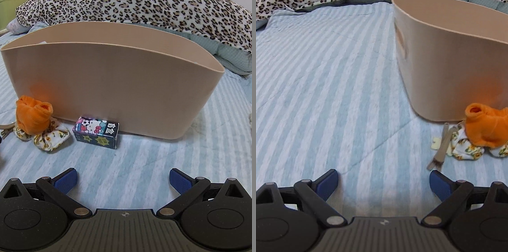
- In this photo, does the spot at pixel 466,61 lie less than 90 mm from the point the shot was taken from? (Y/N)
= N
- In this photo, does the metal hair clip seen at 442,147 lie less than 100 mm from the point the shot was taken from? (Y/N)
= N
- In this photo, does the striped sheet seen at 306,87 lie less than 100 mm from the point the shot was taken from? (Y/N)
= N
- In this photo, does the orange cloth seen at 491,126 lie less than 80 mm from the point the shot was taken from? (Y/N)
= N
